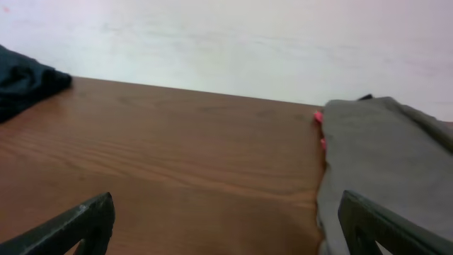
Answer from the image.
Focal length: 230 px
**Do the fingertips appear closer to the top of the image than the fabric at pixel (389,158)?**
No.

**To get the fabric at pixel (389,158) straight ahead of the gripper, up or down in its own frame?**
Shift down.

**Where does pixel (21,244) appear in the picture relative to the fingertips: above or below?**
Pixel (21,244) appears below the fingertips in the picture.

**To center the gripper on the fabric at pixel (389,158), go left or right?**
Right.

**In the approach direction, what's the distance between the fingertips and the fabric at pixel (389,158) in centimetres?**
Estimated 24.3 cm.

